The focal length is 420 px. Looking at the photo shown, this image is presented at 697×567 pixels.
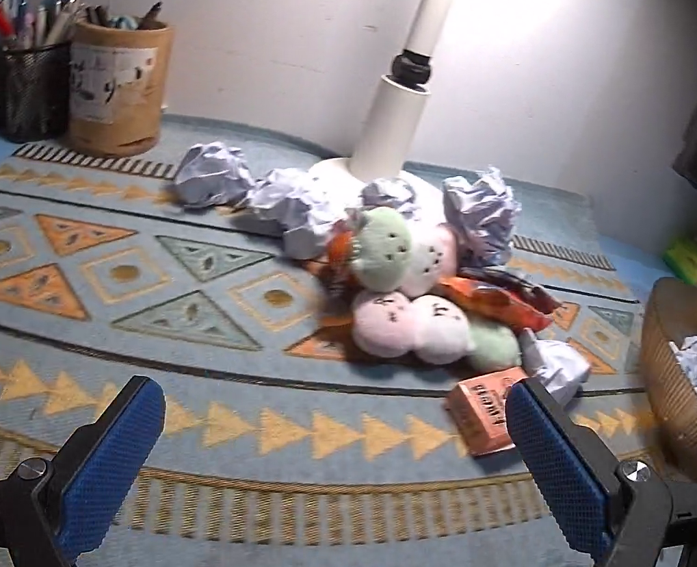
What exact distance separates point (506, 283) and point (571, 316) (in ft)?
0.429

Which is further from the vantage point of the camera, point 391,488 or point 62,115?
point 62,115

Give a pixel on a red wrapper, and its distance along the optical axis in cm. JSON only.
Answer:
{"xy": [501, 300], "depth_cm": 24.7}

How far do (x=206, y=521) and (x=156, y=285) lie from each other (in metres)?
0.146

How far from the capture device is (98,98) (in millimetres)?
288

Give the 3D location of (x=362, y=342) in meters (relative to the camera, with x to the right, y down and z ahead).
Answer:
(0.008, 0.033, 0.237)

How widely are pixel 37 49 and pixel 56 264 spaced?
225mm

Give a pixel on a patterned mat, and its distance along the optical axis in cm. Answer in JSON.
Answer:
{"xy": [97, 283], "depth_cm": 22.5}

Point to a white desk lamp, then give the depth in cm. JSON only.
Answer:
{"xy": [405, 98], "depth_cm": 33.7}

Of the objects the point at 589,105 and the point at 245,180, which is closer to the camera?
the point at 245,180

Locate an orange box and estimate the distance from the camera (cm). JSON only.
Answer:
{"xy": [480, 413], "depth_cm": 21.6}

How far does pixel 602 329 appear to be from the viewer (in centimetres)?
36.1

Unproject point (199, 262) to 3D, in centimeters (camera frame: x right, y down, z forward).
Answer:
(-9.9, -1.3, 26.8)

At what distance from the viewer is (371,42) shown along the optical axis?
0.374 meters

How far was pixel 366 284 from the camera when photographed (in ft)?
0.816

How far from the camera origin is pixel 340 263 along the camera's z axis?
10.35 inches

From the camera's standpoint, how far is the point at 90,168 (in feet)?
1.015

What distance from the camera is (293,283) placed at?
282 mm

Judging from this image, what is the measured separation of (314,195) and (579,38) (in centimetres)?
37.7

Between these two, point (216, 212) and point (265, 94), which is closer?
point (216, 212)

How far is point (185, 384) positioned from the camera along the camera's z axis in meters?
0.199
